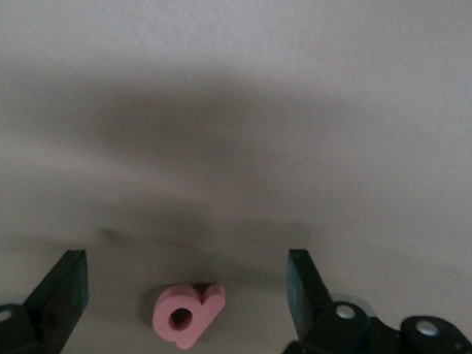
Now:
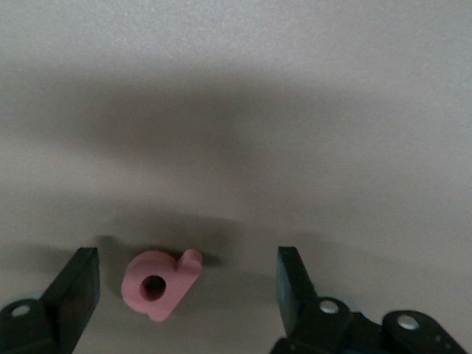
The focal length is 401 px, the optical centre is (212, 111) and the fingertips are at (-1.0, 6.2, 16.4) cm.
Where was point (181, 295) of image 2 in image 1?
[206, 325]
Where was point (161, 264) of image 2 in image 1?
[189, 298]
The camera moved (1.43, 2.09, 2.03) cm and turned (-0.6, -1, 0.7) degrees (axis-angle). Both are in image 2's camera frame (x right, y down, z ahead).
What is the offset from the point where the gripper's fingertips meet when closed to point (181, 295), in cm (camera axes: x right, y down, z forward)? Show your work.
In image 1: (206, 325)
Lens distortion: small
Without the rotation = (206, 325) rotated by (0.6, 1, -0.7) degrees = (216, 320)
Parallax in x = 216 - 181 = 35 px
Pixels from centre = 216 - 212 = 4 px
Depth = (focal length × move right - pixels from centre × move ahead) / parallax = (401 × 1.43 - 4 × 2.03) / 35 = (573.43 - 8.12) / 35 = 565.31 / 35 = 16.2 cm
Right of the camera = (x - centre x) × depth / focal length = (181 - 212) × 16.2 / 401 = -1.3 cm
Down from the camera = (y - centre y) × depth / focal length = (295 - 111) × 16.2 / 401 = 7.4 cm
Offset = (right, down, depth) - fingertips = (-1.3, 7.4, 16.2) - (-1.0, 6.2, 16.4) = (-0.3, 1.2, -0.2) cm
Would closing now pinch that exact spot? maybe
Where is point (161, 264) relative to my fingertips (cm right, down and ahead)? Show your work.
In image 1: (189, 298)
Lens distortion: small
Without the rotation = (189, 298) rotated by (0.6, 1, -0.7) degrees = (198, 293)
Parallax in x = 198 - 161 = 37 px
Pixels from centre = 198 - 212 = -14 px
Depth = (focal length × move right - pixels from centre × move ahead) / parallax = (401 × 1.43 - (-14) × 2.03) / 37 = (573.43 - (-28.42)) / 37 = 601.85 / 37 = 16.3 cm
Right of the camera = (x - centre x) × depth / focal length = (161 - 212) × 16.3 / 401 = -2.1 cm
Down from the camera = (y - centre y) × depth / focal length = (264 - 111) × 16.3 / 401 = 6.2 cm
Offset = (right, down, depth) - fingertips = (-2.1, 6.2, 16.3) - (-1.0, 6.2, 16.4) = (-1.1, 0.0, -0.1) cm
Would closing now pinch that exact spot? yes
